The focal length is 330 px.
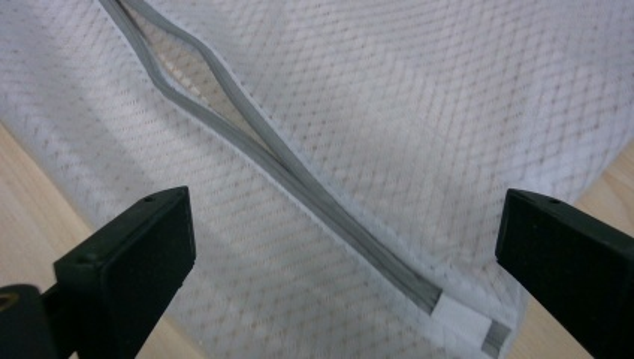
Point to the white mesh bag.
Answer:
[389,135]

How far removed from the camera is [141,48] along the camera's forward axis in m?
0.171

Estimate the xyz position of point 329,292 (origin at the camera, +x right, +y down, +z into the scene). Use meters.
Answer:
(0.007, 0.052, 0.151)

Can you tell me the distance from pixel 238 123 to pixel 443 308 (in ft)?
0.438

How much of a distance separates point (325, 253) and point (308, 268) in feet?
0.034

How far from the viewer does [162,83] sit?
166mm

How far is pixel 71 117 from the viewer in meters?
0.159

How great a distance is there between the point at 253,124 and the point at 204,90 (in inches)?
1.28

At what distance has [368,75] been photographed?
0.179 meters

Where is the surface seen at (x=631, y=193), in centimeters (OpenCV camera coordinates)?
(16.9, 0.7, 17.3)

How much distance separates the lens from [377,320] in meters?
0.148

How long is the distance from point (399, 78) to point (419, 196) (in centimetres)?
6.7

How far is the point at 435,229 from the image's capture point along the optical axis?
6.17 inches

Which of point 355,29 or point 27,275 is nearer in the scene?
point 27,275

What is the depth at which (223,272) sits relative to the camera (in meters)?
0.149

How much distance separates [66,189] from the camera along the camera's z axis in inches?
5.83

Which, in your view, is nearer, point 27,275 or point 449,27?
point 27,275
